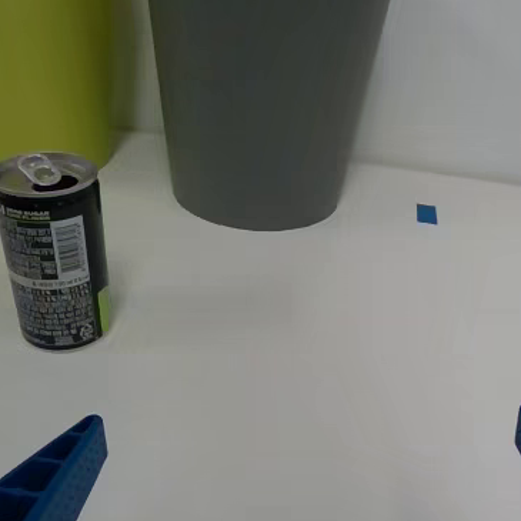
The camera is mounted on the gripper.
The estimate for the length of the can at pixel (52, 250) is 0.110m.
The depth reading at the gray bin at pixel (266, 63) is 0.385m.
